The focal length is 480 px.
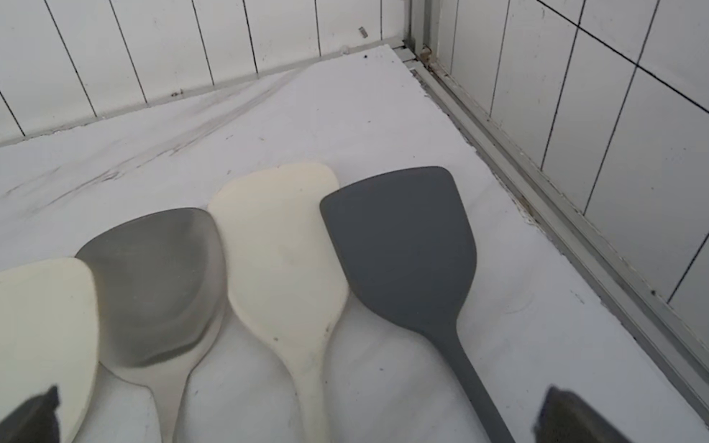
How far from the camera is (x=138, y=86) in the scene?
478 mm

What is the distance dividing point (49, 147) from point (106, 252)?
219mm

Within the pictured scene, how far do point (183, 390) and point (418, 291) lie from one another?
0.147 m

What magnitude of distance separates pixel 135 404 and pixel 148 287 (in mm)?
61

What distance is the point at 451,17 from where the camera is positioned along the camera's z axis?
0.480 metres

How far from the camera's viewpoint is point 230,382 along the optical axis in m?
0.289

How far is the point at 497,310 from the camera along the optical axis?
0.310 meters

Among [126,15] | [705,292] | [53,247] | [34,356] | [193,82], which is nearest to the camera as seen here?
[34,356]

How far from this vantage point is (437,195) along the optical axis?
32.4cm

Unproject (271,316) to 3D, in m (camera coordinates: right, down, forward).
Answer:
(-0.052, 0.052, 0.298)

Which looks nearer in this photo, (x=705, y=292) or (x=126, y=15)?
(x=705, y=292)

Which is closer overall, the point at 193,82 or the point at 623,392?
the point at 623,392

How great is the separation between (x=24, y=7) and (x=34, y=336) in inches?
11.66

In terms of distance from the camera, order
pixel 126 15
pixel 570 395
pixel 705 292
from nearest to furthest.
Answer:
1. pixel 570 395
2. pixel 705 292
3. pixel 126 15

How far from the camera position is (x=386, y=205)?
1.043ft

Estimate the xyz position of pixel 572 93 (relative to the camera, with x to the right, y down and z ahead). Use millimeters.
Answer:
(150, -86, 349)

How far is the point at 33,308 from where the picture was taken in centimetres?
27.8

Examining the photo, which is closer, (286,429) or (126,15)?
(286,429)

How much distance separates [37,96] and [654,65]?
52.3 centimetres

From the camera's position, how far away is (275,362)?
0.297m

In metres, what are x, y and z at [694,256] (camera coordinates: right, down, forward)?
(0.188, 0.015, 0.302)

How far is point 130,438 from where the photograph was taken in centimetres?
27.2

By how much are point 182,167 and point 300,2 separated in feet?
0.662
